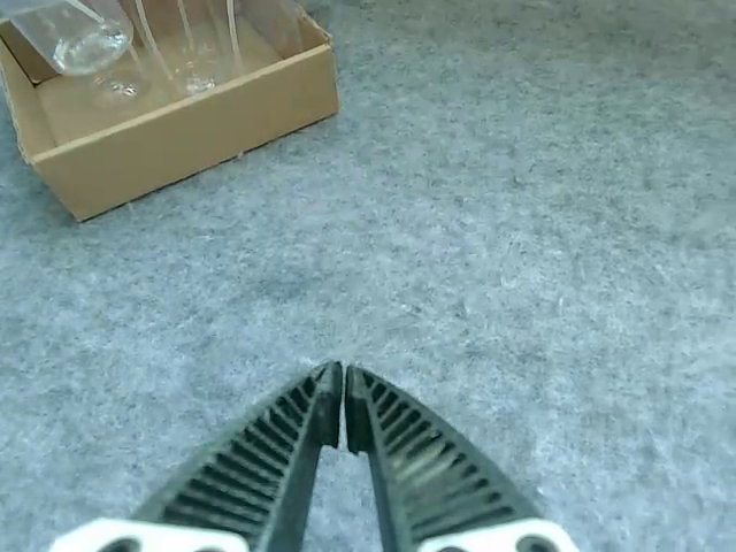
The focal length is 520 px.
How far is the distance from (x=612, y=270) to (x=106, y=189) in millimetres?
236

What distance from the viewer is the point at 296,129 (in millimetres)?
287

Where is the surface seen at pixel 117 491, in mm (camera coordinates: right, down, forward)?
(-92, 75, 181)

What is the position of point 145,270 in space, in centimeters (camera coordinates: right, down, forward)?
(-10.8, -0.3, 23.8)

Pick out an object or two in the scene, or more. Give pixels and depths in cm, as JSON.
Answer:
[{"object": "grey table", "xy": [552, 230], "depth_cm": 23.6}]

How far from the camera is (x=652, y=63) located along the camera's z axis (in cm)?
30.2

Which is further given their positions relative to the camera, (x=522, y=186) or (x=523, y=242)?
(x=522, y=186)

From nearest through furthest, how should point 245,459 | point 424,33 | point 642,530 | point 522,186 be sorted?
1. point 245,459
2. point 642,530
3. point 522,186
4. point 424,33

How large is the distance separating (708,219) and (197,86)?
0.944ft

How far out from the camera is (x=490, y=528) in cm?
7.7

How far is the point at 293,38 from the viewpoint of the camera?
0.300m

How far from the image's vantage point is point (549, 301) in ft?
0.701

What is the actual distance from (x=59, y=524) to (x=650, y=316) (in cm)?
22.9

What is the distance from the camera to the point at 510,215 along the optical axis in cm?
24.3

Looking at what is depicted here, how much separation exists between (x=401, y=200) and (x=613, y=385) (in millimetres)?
125

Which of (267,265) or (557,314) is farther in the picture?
(267,265)

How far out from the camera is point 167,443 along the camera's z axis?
19.0 centimetres

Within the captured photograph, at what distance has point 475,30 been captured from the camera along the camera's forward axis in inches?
13.27
